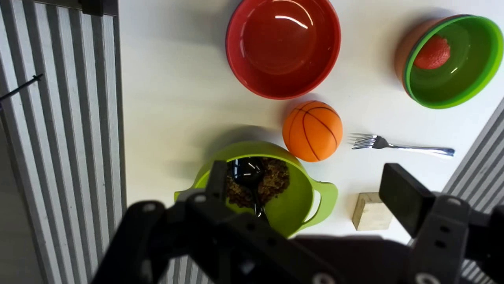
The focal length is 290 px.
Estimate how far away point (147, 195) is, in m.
0.513
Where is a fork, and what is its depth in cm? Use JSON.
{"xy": [405, 147], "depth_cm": 50.5}
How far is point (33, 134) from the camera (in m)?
1.222
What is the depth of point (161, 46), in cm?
38.8
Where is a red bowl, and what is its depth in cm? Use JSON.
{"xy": [281, 43], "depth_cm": 40.0}
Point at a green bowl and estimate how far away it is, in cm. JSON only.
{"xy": [293, 201], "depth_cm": 48.6}
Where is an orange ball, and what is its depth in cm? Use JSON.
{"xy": [313, 131], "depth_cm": 39.1}
